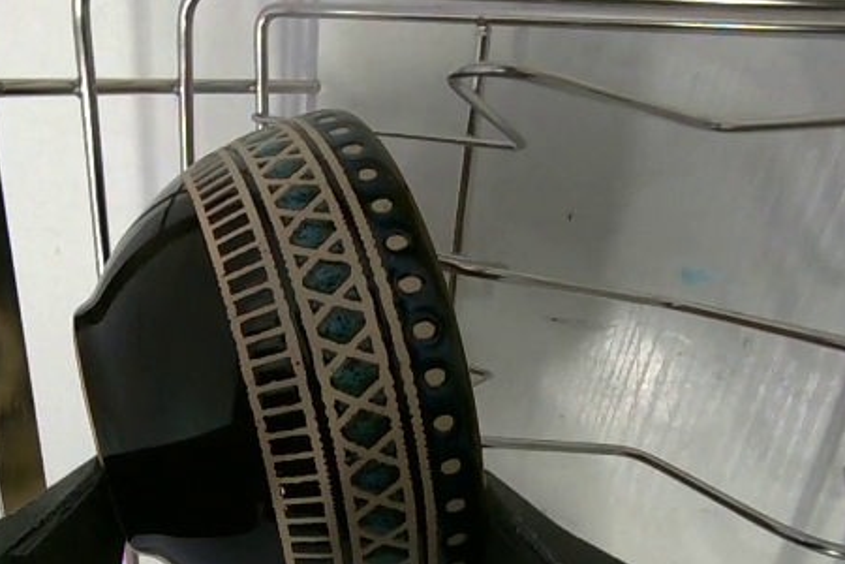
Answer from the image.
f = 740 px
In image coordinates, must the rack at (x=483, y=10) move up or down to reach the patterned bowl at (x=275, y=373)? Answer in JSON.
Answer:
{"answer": "down"}
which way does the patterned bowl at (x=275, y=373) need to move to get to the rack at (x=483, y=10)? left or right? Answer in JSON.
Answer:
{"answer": "right"}
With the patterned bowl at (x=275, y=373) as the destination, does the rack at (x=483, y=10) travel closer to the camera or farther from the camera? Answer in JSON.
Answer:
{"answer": "closer"}
